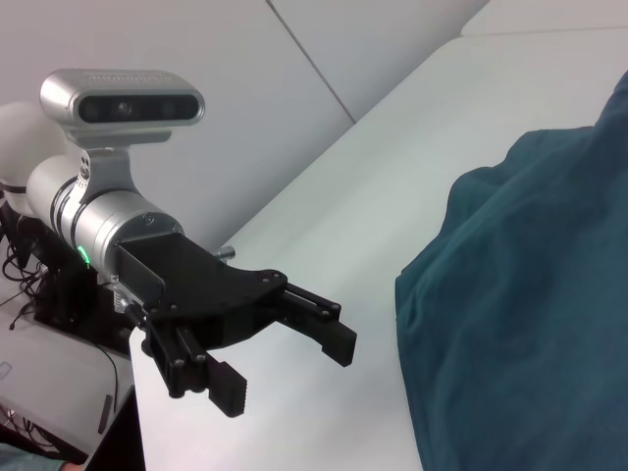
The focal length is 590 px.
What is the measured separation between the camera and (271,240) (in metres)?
0.703

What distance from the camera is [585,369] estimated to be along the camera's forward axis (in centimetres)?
31.9

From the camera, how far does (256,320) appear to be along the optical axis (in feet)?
1.068

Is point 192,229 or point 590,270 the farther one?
point 192,229

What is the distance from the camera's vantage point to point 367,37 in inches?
32.59

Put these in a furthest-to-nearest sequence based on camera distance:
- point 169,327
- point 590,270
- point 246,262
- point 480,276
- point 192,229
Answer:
point 192,229 > point 246,262 > point 480,276 > point 590,270 > point 169,327

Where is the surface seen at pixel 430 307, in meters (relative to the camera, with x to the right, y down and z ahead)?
(0.078, 0.049, 0.422)

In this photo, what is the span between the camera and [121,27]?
27.81 inches

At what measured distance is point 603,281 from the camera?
352 mm

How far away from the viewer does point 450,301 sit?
41.4 centimetres

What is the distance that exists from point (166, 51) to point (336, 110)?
243mm

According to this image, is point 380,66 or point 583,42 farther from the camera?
point 380,66

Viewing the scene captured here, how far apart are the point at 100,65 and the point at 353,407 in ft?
1.720

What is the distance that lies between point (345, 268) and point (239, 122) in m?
0.333

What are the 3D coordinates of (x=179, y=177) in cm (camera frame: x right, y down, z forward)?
(-18.7, -8.1, 79.2)

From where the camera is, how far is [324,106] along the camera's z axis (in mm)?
837

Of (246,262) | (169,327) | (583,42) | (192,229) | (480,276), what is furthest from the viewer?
(192,229)

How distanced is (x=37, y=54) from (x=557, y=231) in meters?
0.594

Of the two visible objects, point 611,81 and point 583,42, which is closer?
point 611,81

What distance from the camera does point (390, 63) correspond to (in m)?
0.851

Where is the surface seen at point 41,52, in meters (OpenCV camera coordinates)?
(-0.316, -0.211, 0.683)

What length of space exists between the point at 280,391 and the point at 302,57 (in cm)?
49.3

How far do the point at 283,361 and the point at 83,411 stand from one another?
1.192 metres
